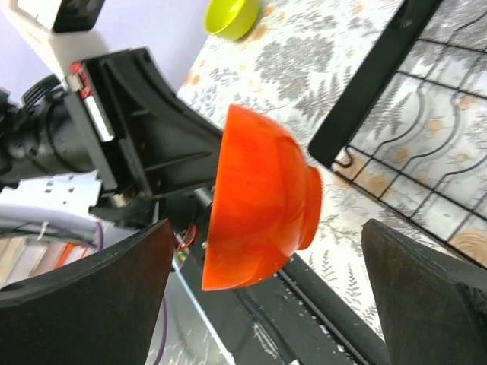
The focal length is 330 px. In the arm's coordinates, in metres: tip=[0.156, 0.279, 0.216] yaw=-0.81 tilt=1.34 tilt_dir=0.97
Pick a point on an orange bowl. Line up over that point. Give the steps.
Orange bowl: at (266, 204)
Spot straight below the gripper: (285, 232)
Offset right in the picture ≈ -0.002 m
Offset up in the picture ≈ 0.011 m
Picture right, in the arm's axes = (cos(yaw), sin(yaw)) = (cos(-0.81), sin(-0.81)) = (0.689, -0.724)
Picture up, in the arm's axes = (-sin(yaw), cos(yaw)) = (0.724, 0.689)
Move = offset right × picture right + offset up × picture up = -0.002 × (0.689, -0.724) + 0.011 × (0.724, 0.689) = (0.007, 0.009) m
Target = tip + move = (0.156, 0.279) + (0.007, 0.009) = (0.163, 0.288) m
Distance to move = √(0.007² + 0.009²) = 0.011 m
Already lined up (within 0.02 m)? 0.011 < 0.02, so yes
